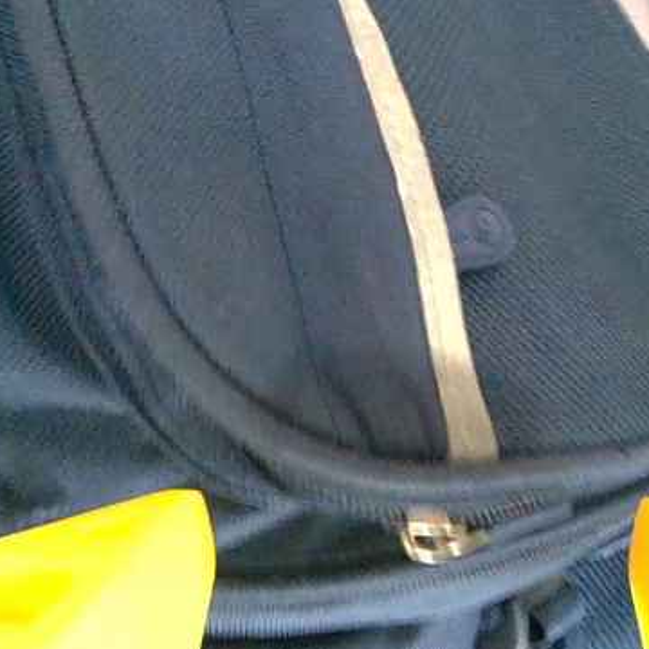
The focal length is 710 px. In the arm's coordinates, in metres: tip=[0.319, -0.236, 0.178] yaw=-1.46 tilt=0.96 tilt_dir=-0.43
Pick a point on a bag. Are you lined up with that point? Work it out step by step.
Bag: at (307, 202)
Spot straight below the gripper: (272, 521)
Gap right in the picture ≈ -0.007 m (measured parallel to the ground, though from here the point appears right of the landing spot)
Gap up in the picture ≈ 0.056 m
Picture right, in the arm's axes = (cos(yaw), sin(yaw)) = (cos(-1.46), sin(-1.46)) = (0.111, -0.994)
Picture up, in the arm's axes = (-sin(yaw), cos(yaw)) = (0.994, 0.111)
Move = gap right × picture right + gap up × picture up = -0.007 × (0.111, -0.994) + 0.056 × (0.994, 0.111) = (0.055, 0.013) m
New position = tip + move = (0.319, -0.236) + (0.055, 0.013) = (0.374, -0.223) m
Length of the move = √(0.055² + 0.013²) = 0.057 m
Lined up (within 0.02 m)? 0.057 ≥ 0.02, so no
